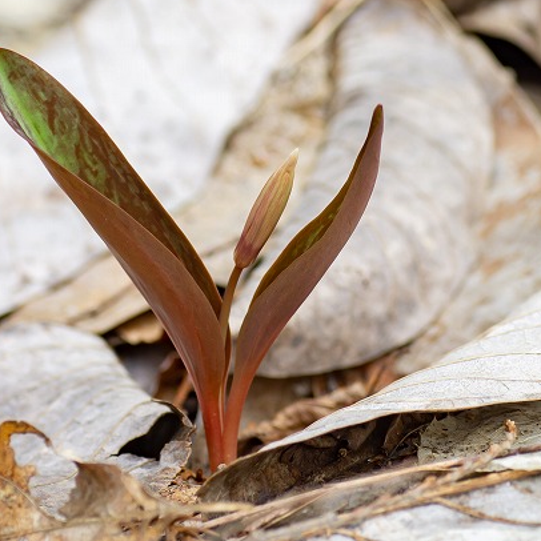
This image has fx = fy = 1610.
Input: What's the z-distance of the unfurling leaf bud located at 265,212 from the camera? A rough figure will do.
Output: 0.31 m
